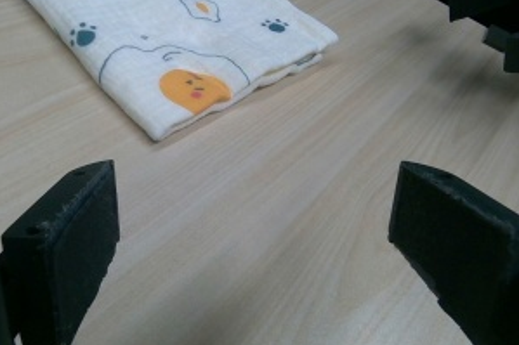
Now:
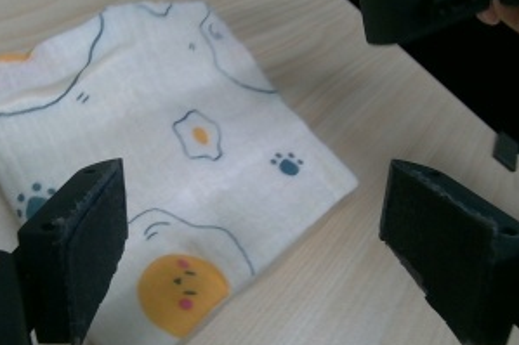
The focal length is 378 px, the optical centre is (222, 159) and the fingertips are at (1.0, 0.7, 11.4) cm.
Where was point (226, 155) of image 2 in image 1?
[224, 20]
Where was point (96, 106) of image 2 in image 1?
out of view
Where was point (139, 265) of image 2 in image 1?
[160, 72]
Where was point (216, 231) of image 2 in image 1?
[218, 58]
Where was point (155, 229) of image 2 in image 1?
[170, 56]
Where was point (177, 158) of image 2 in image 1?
[185, 17]
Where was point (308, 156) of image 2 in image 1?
[292, 21]
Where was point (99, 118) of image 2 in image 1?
out of view
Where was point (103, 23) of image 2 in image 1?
out of view
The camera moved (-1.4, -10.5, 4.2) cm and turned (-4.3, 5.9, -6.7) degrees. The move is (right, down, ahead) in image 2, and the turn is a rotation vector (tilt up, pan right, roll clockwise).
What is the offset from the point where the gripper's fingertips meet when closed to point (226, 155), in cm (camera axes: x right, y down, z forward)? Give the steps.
In image 1: (224, 20)
Lens distortion: small
With the camera's turn undone = (224, 20) rotated by (4.3, -5.9, 6.7) degrees = (203, -15)
Shift in y = -15 - 155 = -170 px
Pixels from centre = -15 - 159 = -174 px
Depth = (focal length * move down - pixels from centre * move ahead) / shift = (378 * (-10.5) - (-174) * 4.2) / (-170) = (-3969 - (-730.8)) / (-170) = -3238.2 / (-170) = 19.0 cm
Right of the camera = (x - centre x) * depth / focal length = (226 - 222) * 19.0 / 378 = 0.2 cm
Down from the camera = (y - centre y) * depth / focal length = (155 - 159) * 19.0 / 378 = -0.2 cm
From the fingertips = (right, down, depth) - fingertips = (0.2, -0.2, 19.0) - (1.0, 0.7, 11.4) = (-0.8, -0.9, 7.6) cm
Is that point where the fingertips would close? no
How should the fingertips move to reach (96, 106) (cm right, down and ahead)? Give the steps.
In image 1: out of view, so can't triangulate
Depth by eye: about 17.1 cm
Right of the camera = (x - centre x) * depth / focal length = (96 - 222) * 17.1 / 378 = -5.7 cm
Down from the camera = (y - centre y) * depth / focal length = (106 - 159) * 17.1 / 378 = -2.4 cm
From the fingertips = (right, down, depth) - fingertips = (-5.7, -2.4, 17.1) - (1.0, 0.7, 11.4) = (-6.7, -3.1, 5.7) cm
Is that point where the fingertips would close? no
